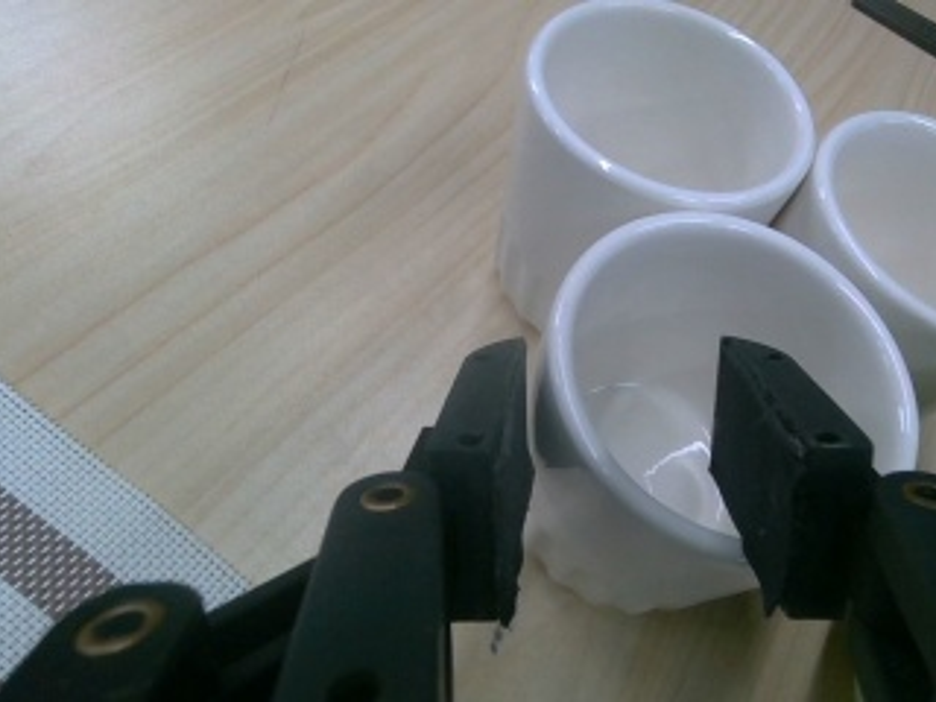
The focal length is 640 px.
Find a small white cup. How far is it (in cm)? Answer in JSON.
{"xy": [662, 127], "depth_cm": 16.4}
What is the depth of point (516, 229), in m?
0.153
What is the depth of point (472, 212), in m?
0.193
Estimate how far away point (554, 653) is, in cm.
13.9
